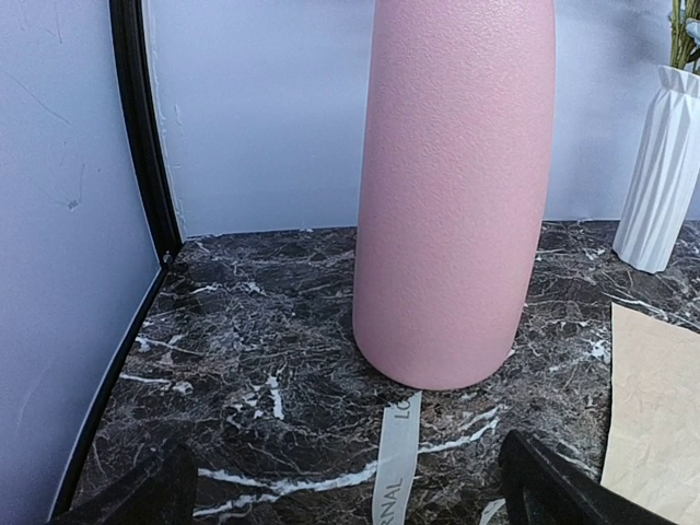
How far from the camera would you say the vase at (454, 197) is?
Around 17.1 cm.
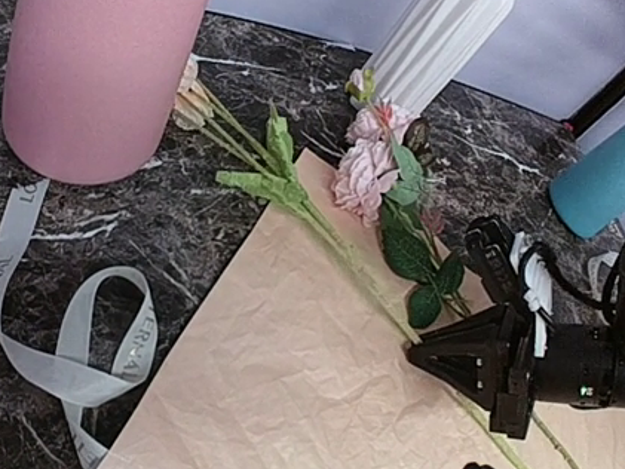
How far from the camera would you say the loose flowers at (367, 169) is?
Around 41.5 cm.
